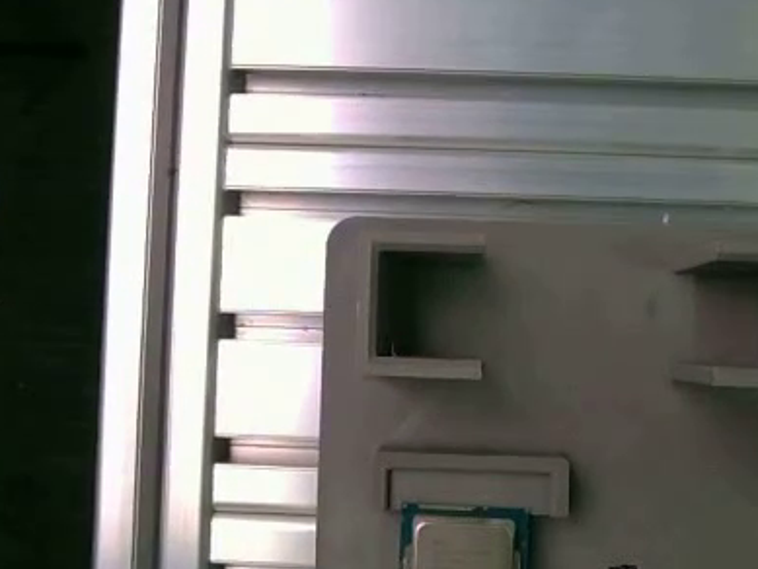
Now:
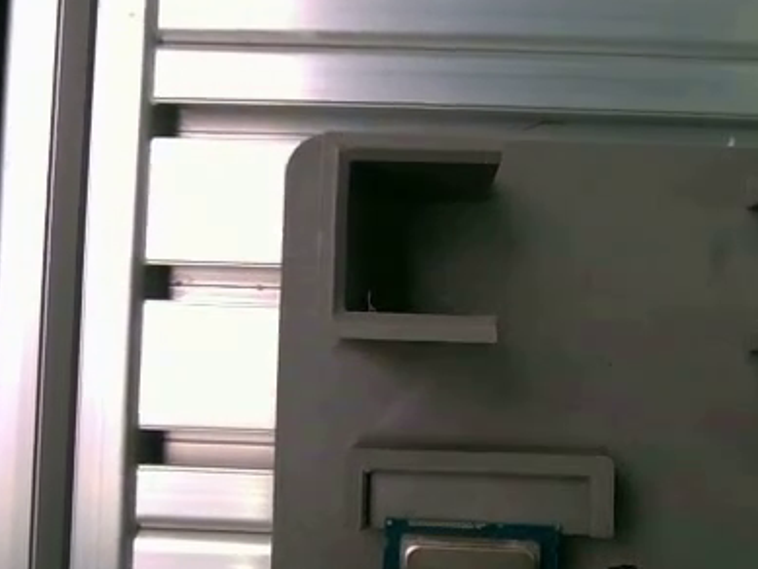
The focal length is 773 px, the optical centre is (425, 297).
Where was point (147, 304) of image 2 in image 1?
[220, 343]
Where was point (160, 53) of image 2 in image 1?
[230, 151]
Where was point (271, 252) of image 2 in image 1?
[315, 303]
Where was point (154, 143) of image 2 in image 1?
[226, 220]
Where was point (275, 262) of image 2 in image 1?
[318, 310]
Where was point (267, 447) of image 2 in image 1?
[313, 450]
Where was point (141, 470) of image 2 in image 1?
[216, 468]
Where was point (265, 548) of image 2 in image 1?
[312, 526]
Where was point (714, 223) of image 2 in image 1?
[647, 284]
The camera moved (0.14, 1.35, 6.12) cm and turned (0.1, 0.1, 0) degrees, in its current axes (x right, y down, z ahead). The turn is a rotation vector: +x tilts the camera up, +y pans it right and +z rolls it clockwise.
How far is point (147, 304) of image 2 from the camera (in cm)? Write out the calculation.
Same point in image 1: (220, 343)
Lens distortion: small
Without the rotation = (220, 343) rotated by (-0.1, -0.1, 0) degrees = (219, 344)
Shift in x = 219 − 147 = 72 px
Pixels from centre = 219 − 425 = -206 px
Depth = (focal length × move right − pixels from centre × move ahead) / shift = (773 × 0.14 − (-206) × 6.12) / 72 = (108.22 − (-1260.72)) / 72 = 1368.94 / 72 = 19.0 cm
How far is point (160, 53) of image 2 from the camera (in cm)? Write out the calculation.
Same point in image 1: (230, 151)
Lens distortion: small
Without the rotation = (230, 151) rotated by (-0.1, -0.1, 0) degrees = (229, 152)
Shift in y = 152 − 53 = 99 px
Pixels from centre = 152 − 297 = -145 px
Depth = (focal length × move down − pixels from centre × move ahead) / shift = (773 × 1.35 − (-145) × 6.12) / 99 = (1043.55 − (-887.4)) / 99 = 1930.95 / 99 = 19.5 cm
